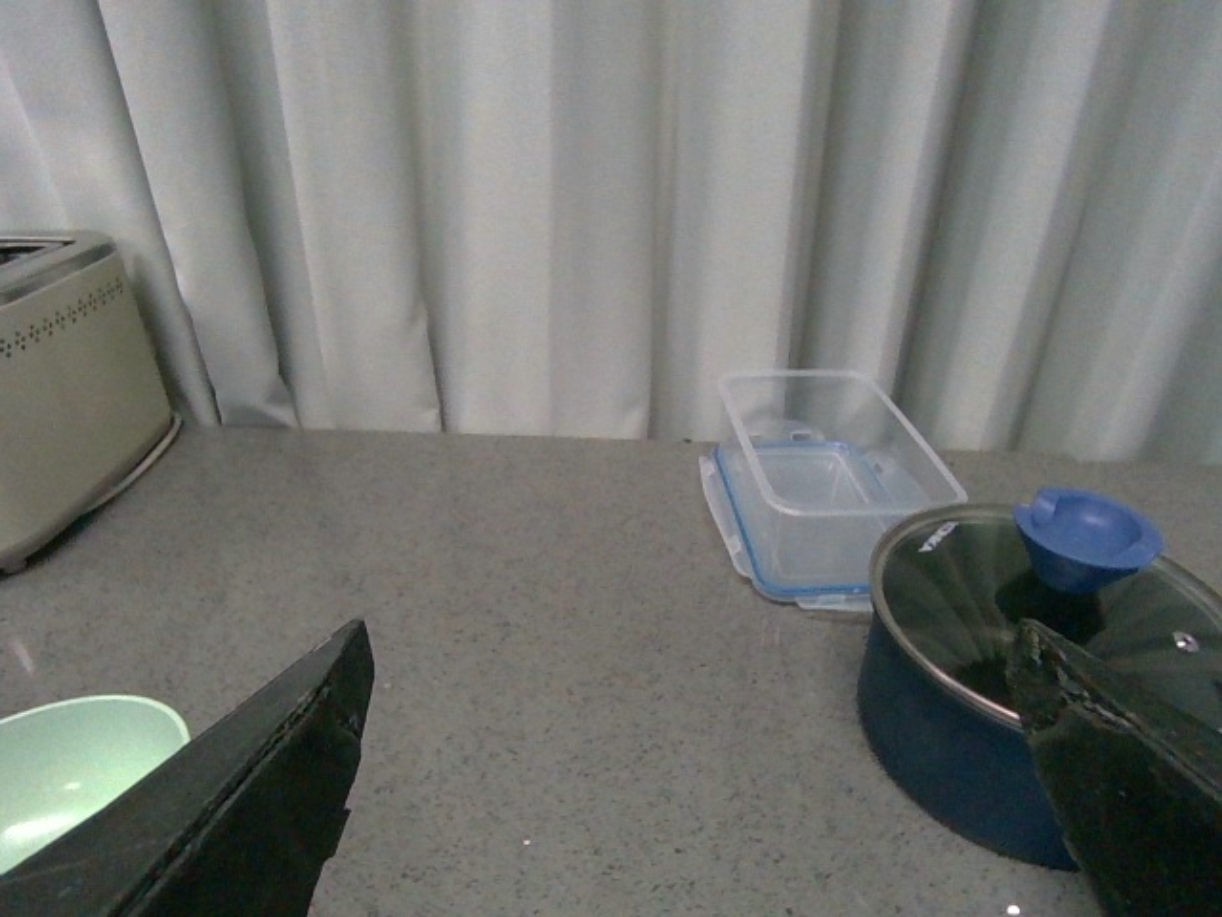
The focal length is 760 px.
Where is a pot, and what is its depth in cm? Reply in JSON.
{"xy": [951, 705], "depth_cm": 33.5}
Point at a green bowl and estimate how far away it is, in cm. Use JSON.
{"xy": [79, 753], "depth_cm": 36.1}
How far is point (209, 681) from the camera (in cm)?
45.3
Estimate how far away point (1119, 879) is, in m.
0.08
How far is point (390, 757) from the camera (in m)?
0.40
